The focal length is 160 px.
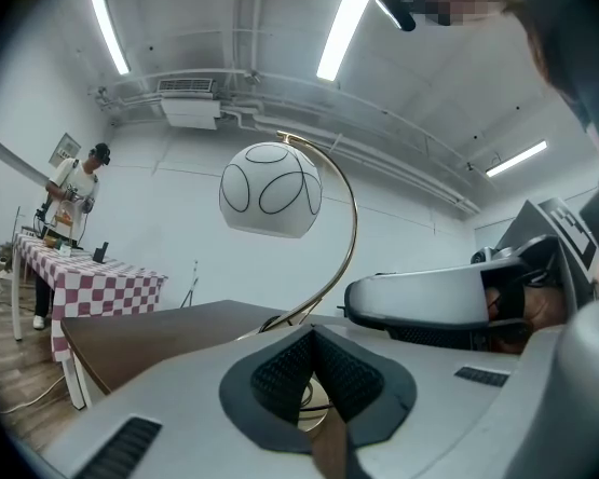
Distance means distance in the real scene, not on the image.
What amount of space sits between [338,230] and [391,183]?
1432mm

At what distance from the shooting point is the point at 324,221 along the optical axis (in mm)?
2191

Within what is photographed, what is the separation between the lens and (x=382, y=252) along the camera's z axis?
2.244 meters

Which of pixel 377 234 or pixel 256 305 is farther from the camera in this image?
pixel 377 234

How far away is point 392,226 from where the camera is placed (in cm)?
237.1

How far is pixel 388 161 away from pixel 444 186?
1226 millimetres

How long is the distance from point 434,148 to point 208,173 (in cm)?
380.4

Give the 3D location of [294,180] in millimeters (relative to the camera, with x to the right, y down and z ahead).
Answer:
(-6, -56, 149)

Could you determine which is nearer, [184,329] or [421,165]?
[184,329]

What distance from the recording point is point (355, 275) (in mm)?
2111

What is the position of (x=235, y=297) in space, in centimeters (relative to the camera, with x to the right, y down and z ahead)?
(-76.8, 68.6, 184.1)

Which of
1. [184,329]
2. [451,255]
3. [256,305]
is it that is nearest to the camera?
[184,329]

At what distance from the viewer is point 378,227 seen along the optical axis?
7.614ft

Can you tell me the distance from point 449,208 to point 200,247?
15.577ft

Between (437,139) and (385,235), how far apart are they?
1622 mm

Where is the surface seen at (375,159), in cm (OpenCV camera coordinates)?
(104.9, -114.8, 201.2)

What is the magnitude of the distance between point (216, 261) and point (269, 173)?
2.021m

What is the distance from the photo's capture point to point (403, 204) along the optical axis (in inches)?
98.58

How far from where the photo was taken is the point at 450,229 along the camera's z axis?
2654mm

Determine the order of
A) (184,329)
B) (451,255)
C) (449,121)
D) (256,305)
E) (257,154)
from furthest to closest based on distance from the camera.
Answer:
(451,255) → (449,121) → (256,305) → (184,329) → (257,154)

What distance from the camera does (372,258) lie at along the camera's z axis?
7.217 ft

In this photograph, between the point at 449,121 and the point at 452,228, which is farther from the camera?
the point at 452,228

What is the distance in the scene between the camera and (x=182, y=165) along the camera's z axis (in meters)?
2.001
